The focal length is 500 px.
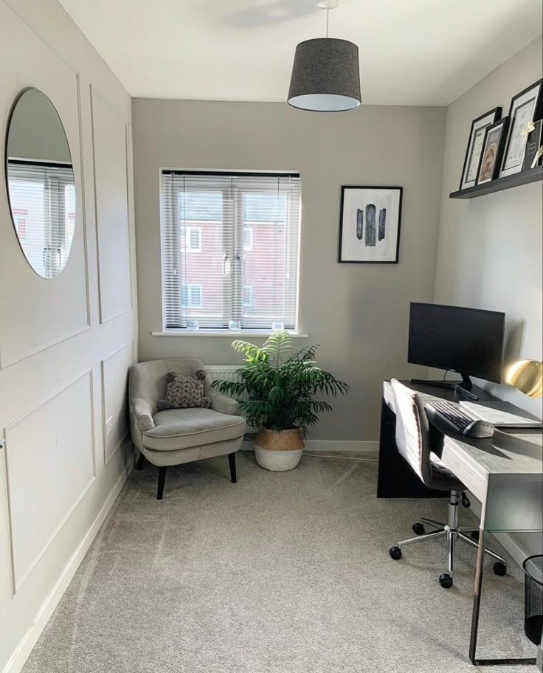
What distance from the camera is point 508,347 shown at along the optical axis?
1.57 m

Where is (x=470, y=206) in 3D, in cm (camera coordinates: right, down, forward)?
(102, -67, 255)

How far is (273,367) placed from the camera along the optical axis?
131 inches

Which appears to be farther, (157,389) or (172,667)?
(157,389)

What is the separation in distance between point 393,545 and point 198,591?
0.96 m

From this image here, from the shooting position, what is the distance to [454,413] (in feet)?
6.88

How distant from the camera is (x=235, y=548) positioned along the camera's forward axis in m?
2.38

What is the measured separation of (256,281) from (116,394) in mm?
1205

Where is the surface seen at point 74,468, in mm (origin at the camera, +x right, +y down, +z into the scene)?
(-877, 587, 2215)

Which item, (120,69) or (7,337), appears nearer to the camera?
(7,337)

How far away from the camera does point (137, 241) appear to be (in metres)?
3.31

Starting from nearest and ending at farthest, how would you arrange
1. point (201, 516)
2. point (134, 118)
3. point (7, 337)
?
1. point (7, 337)
2. point (201, 516)
3. point (134, 118)

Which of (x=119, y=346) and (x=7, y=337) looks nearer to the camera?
(x=7, y=337)

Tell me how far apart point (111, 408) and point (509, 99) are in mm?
2355

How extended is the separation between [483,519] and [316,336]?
1.98m

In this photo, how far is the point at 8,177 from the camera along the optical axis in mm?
1588

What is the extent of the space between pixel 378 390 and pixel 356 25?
7.32 ft

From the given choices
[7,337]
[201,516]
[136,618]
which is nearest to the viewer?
[7,337]

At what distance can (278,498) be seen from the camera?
287 cm

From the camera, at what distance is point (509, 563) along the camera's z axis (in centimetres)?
223

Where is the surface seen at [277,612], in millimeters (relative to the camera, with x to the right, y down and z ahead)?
(25, 1088, 1956)

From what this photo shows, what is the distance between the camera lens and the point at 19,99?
5.39 ft

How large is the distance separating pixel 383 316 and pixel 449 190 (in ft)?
2.98
